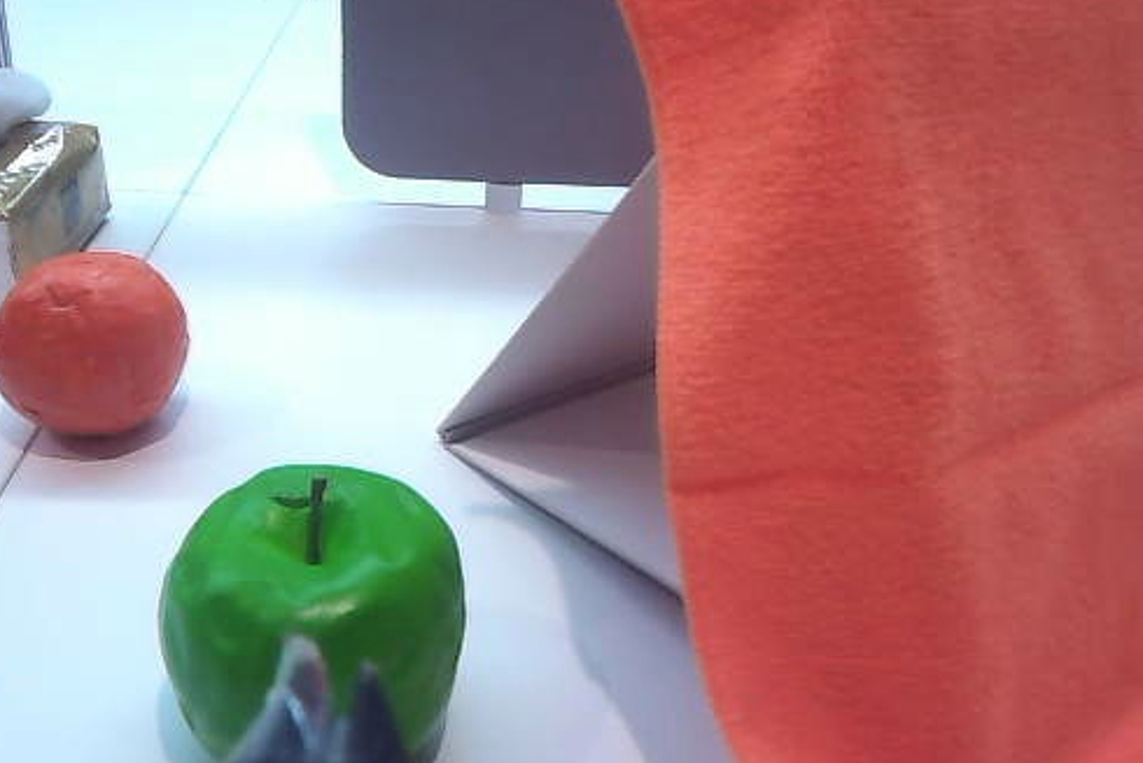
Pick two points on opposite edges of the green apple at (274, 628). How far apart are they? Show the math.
Actual span ≈ 7.7 cm
Endpoints: (160, 633), (465, 620)
Apparent span = √((465 − 160)² + (633 − 620)²) = 305 px
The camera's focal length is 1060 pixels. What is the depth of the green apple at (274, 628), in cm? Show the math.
Depth = focal length × actual span ÷ apparent span = 1060 × 7.7 ÷ 305 = 26.8 cm
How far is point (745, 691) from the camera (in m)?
0.26
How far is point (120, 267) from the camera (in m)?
0.40
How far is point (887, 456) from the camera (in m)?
0.25
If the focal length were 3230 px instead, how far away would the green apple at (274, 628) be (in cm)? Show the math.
Depth = focal length × actual span ÷ apparent span = 3230 × 7.7 ÷ 305 = 81.5 cm
